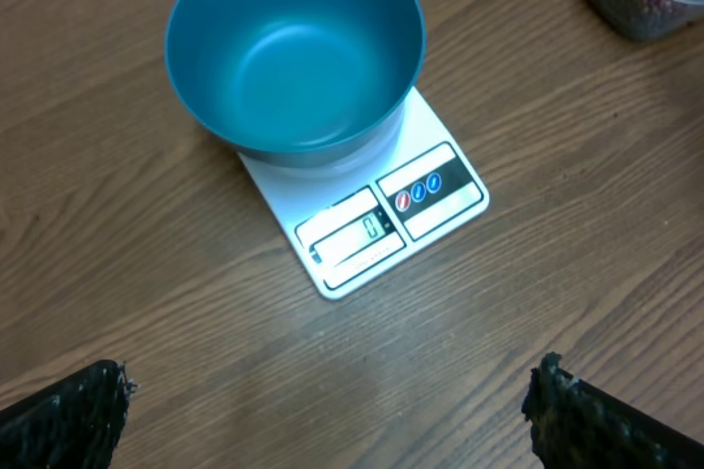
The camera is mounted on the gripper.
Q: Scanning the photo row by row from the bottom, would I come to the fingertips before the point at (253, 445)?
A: Nope.
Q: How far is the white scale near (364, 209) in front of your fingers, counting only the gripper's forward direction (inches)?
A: 9.0 in in the pointing direction.
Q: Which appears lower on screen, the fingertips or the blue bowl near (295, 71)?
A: The fingertips are lower in the image.
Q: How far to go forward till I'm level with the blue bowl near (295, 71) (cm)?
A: About 28.5 cm along the axis.
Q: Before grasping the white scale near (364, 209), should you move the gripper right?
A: yep
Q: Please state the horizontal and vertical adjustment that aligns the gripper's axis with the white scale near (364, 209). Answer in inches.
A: It's 1.0 in to the right and 2.1 in down in the gripper's frame.
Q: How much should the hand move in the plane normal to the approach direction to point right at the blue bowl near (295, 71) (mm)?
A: To line the gripper up with the blue bowl near (295, 71) in its own frame, it should move 29 mm to the left and 42 mm up.
